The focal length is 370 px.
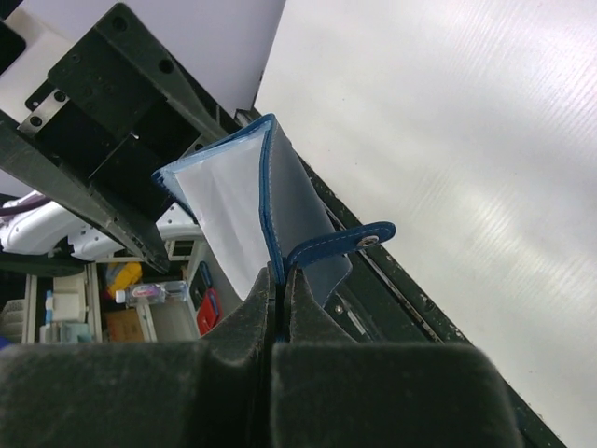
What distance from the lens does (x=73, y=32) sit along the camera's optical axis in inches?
21.92

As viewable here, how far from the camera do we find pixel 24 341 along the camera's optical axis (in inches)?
79.98

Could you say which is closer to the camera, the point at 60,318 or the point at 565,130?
the point at 565,130

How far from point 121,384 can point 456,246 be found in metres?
0.355

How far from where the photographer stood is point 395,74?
410mm

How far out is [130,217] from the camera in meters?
0.205

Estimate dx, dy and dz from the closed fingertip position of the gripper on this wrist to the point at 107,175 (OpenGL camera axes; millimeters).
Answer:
(-111, 50, -71)

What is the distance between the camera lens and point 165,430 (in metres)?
0.030

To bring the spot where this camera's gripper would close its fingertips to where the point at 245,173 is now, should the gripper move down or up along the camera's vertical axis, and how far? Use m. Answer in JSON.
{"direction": "up", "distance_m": 0.043}

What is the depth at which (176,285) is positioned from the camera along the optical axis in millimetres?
1037

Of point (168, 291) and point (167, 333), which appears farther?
point (167, 333)

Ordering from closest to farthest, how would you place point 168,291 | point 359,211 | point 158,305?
point 359,211, point 168,291, point 158,305

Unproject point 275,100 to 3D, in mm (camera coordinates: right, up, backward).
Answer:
(-44, 217, -633)

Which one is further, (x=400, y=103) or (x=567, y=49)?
(x=400, y=103)

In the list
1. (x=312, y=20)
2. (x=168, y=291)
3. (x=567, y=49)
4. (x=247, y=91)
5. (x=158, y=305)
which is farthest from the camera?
(x=158, y=305)

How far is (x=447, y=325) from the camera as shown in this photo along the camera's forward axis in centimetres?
35.7

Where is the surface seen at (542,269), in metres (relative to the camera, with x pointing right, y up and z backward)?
(0.190, -0.034, -0.285)

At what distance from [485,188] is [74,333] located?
2468 millimetres

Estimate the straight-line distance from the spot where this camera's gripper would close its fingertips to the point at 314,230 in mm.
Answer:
32

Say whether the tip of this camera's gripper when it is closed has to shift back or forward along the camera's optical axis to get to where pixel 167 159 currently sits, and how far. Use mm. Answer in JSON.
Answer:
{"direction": "forward", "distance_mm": 80}

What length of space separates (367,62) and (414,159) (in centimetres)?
14.8

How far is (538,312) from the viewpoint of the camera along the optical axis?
28.7 centimetres

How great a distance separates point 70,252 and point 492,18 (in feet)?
1.848

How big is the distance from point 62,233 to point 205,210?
0.388 meters

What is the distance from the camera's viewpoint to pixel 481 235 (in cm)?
32.6

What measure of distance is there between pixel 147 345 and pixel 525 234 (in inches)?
12.88

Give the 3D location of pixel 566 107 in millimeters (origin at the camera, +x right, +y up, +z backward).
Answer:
(200, 89, -272)
